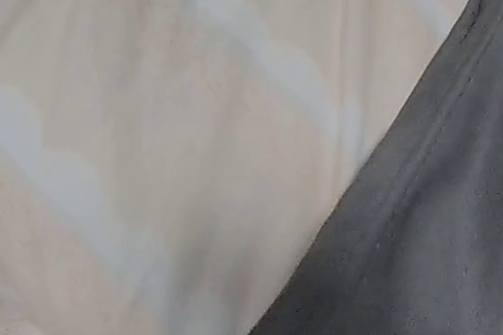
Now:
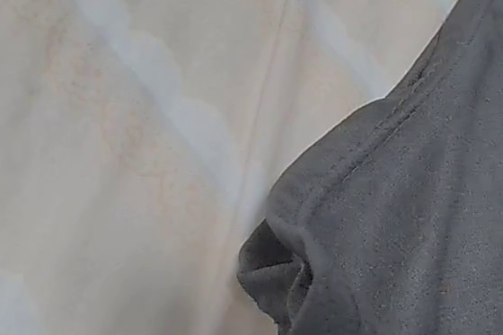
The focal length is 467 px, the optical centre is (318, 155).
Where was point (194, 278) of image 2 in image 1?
[312, 208]
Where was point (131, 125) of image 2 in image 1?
[231, 74]
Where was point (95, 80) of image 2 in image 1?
[190, 37]
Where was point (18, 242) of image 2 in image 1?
[145, 194]
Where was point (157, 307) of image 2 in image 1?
[283, 238]
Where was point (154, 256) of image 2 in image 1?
[273, 192]
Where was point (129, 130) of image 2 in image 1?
[231, 80]
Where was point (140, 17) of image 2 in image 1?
out of view
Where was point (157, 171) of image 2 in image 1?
[263, 114]
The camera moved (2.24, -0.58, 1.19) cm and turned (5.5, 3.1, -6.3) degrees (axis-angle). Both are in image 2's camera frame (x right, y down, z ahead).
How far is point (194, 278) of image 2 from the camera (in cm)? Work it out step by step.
Same point in image 1: (312, 208)
Lens distortion: small
Corrected for the turn = (312, 208) rotated by (-5.5, -3.1, 6.3) degrees = (278, 252)
Shift in x = 278 - 194 = 84 px
Pixels from centre = 278 - 318 = -40 px
Depth = (focal length · move right - pixels from centre · move ahead) / shift = (467 · 2.24 - (-40) · 1.19) / 84 = (1046.08 - (-47.6)) / 84 = 1093.68 / 84 = 13.0 cm
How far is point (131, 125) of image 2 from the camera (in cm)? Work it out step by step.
Same point in image 1: (231, 74)
Lens distortion: too large to triangulate
Estimated depth ≈ 13.2 cm
